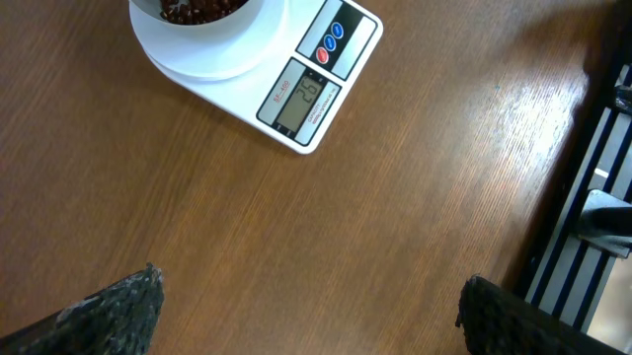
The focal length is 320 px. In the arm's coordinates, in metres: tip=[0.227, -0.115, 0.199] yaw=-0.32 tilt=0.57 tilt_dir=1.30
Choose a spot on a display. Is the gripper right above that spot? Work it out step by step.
Display: pixel (306, 93)
Spot straight below the gripper: (322, 239)
Offset right in the picture ≈ -0.015 m
Offset up in the picture ≈ 0.135 m
Picture right, in the arm's axes = (cos(yaw), sin(yaw)) = (cos(-0.32), sin(-0.32)) = (0.949, -0.315)
Picture up, in the arm's axes = (-sin(yaw), cos(yaw)) = (0.315, 0.949)
Move = offset right × picture right + offset up × picture up = -0.015 × (0.949, -0.315) + 0.135 × (0.315, 0.949) = (0.028, 0.133) m
New position = tip + move = (0.227, -0.115) + (0.028, 0.133) = (0.255, 0.018) m
Distance to move = √(0.028² + 0.133²) = 0.136 m
Lined up (within 0.02 m)? 0.136 ≥ 0.02, so no
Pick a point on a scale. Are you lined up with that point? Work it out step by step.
Scale: pixel (271, 62)
Spot straight below the gripper: (322, 239)
Offset right in the picture ≈ -0.049 m
Offset up in the picture ≈ 0.163 m
Picture right, in the arm's axes = (cos(yaw), sin(yaw)) = (cos(-0.32), sin(-0.32)) = (0.949, -0.315)
Picture up, in the arm's axes = (-sin(yaw), cos(yaw)) = (0.315, 0.949)
Move = offset right × picture right + offset up × picture up = -0.049 × (0.949, -0.315) + 0.163 × (0.315, 0.949) = (0.005, 0.170) m
New position = tip + move = (0.227, -0.115) + (0.005, 0.170) = (0.232, 0.055) m
Distance to move = √(0.005² + 0.170²) = 0.170 m
Lined up (within 0.02 m)? 0.170 ≥ 0.02, so no
